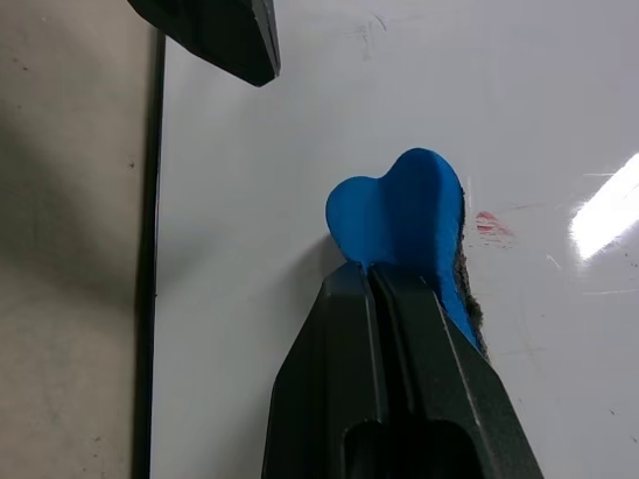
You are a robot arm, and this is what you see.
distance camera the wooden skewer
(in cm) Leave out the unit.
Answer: Wooden skewer not visible.
